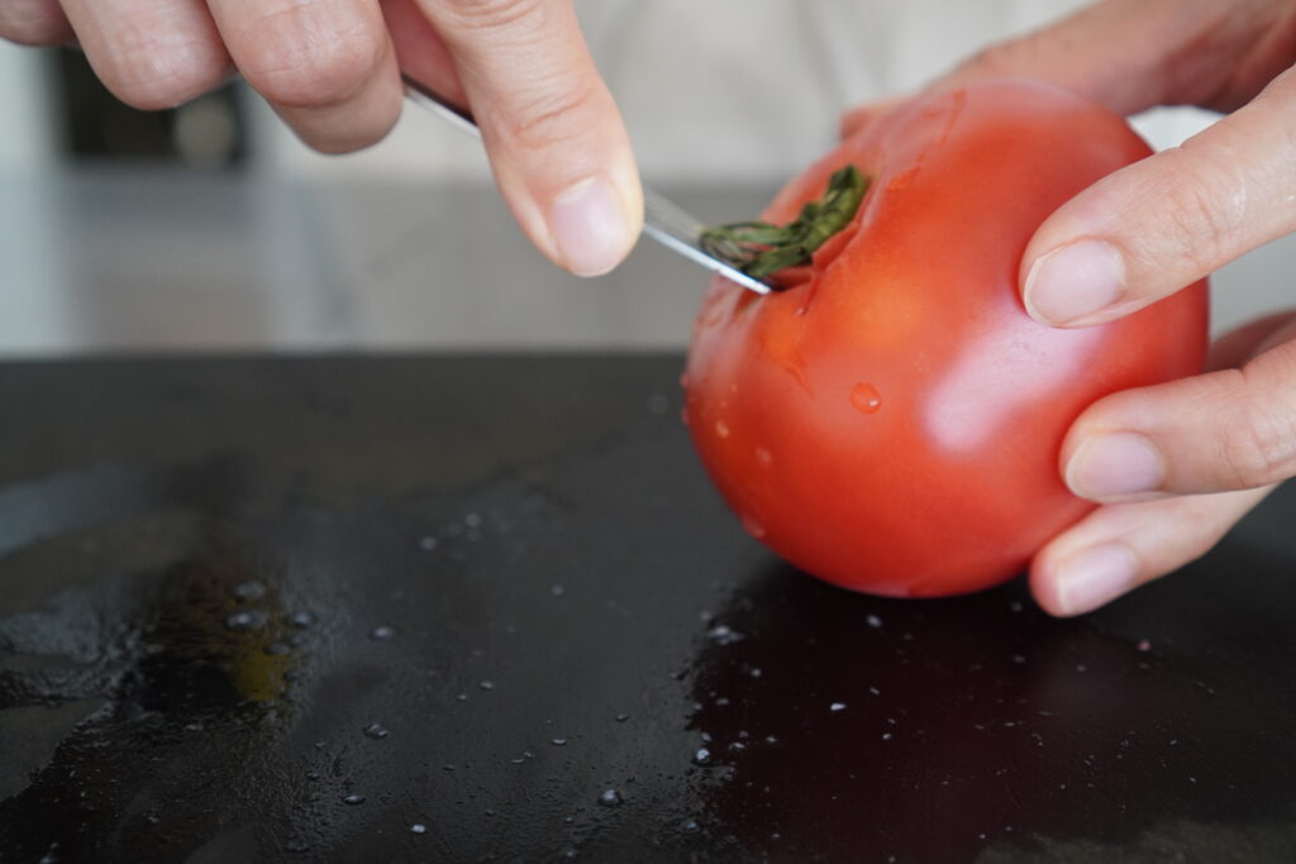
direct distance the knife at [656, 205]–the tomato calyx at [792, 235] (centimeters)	2.1
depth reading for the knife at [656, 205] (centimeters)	28.4
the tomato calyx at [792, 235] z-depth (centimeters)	28.7
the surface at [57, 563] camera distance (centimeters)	31.8
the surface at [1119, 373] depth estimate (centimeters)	26.9
